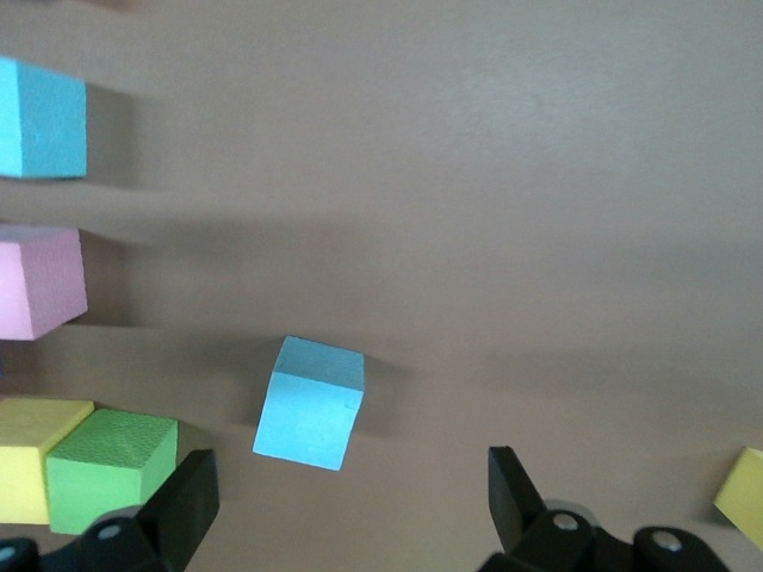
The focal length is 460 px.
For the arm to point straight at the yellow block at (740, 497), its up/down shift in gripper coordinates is 0.135 metres down.
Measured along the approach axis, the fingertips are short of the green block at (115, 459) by 0.135 metres.
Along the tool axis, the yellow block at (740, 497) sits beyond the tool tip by 0.192 metres.
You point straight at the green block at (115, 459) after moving 0.167 metres to the left and 0.071 metres down.
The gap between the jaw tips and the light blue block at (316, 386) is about 0.133 metres.
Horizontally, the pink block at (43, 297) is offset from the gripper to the left.
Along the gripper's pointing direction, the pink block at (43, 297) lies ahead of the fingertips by 0.123 metres.
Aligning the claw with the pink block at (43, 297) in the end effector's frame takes 0.197 metres to the left and 0.040 metres up.
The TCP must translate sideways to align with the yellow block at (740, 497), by 0.303 metres to the right.
